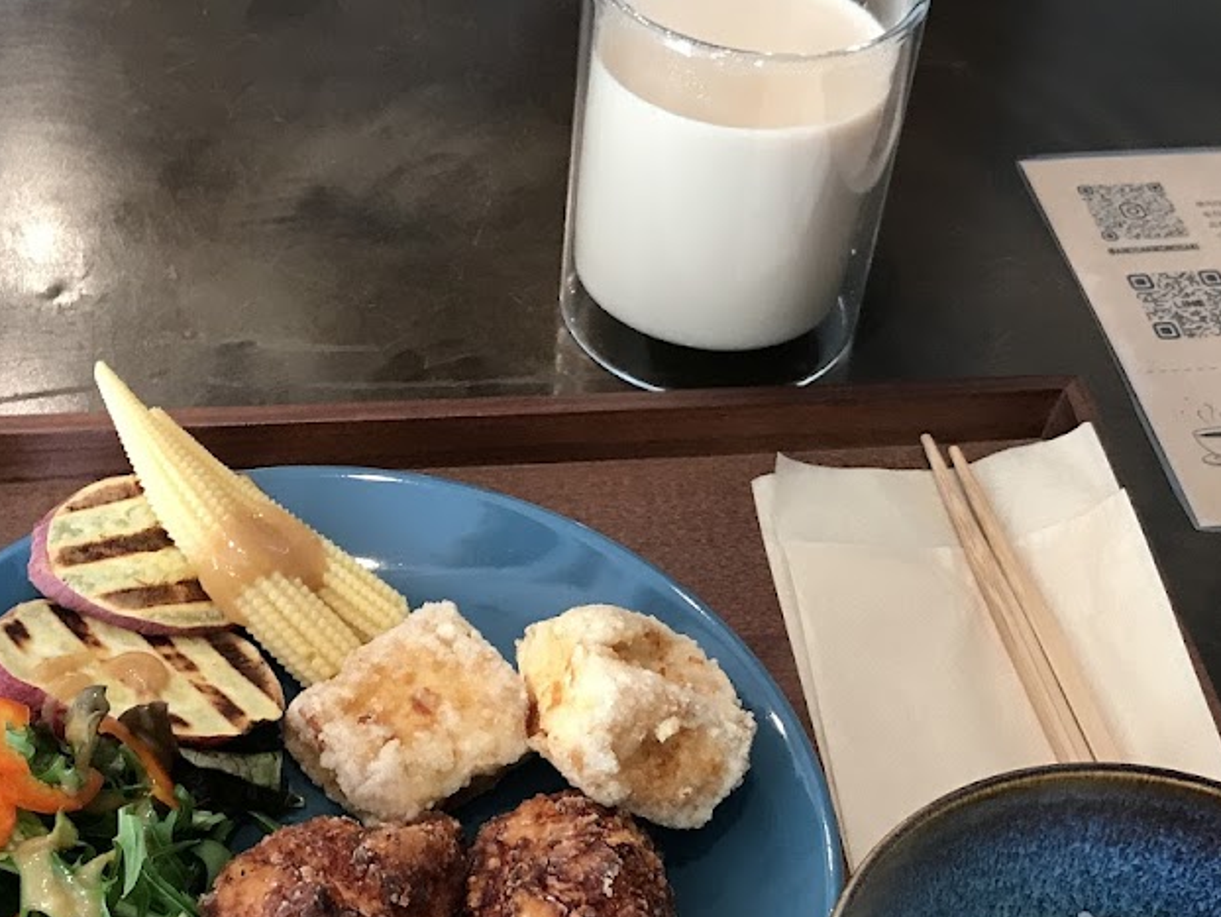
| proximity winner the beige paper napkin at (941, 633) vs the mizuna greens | the mizuna greens |
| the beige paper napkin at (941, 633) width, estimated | 4.0 inches |
